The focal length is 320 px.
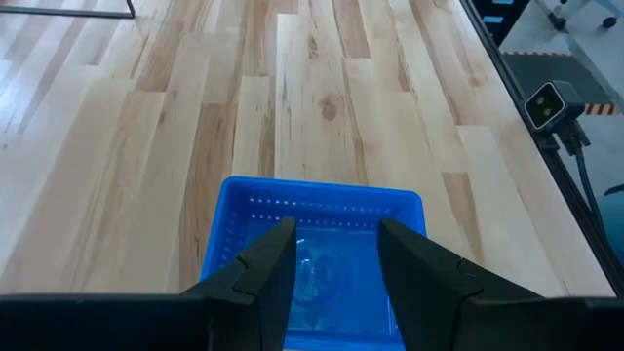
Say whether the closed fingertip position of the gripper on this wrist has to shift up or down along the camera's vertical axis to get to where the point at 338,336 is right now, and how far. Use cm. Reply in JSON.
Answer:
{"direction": "down", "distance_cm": 10.6}

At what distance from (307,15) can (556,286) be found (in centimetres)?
47.1

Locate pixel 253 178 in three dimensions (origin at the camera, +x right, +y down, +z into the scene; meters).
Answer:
(-0.047, 0.001, 0.250)

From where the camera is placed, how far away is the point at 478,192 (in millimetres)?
344

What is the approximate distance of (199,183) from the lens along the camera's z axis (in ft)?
1.055

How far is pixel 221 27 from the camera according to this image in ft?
1.496

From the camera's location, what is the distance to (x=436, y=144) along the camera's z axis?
0.374 meters

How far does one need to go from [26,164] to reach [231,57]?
258 millimetres

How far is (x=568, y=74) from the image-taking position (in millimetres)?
1920

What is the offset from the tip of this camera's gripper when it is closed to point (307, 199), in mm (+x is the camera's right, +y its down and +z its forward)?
(-15, -1, 153)

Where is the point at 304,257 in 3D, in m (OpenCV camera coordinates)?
(-0.008, 0.072, 0.284)

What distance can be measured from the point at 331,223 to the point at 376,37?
0.323 m

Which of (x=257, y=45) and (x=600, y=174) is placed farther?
(x=600, y=174)

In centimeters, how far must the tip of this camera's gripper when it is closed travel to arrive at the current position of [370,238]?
19.5

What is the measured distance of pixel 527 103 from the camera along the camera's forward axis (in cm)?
39.5

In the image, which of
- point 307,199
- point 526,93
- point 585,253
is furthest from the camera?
point 526,93

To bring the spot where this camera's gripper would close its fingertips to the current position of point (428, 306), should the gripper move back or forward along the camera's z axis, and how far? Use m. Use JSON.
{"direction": "back", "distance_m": 0.039}

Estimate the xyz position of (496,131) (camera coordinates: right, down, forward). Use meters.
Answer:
(0.229, -0.059, 0.393)

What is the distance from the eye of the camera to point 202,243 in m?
0.291

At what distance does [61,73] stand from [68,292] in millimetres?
278

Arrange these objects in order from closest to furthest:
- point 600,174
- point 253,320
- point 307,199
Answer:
point 253,320
point 307,199
point 600,174

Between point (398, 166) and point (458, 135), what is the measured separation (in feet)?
0.316

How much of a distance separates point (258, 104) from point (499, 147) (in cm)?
29.6

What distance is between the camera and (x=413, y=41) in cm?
47.7

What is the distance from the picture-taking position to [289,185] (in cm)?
25.0

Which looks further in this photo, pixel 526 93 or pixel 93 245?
pixel 526 93

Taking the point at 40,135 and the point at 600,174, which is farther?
the point at 600,174
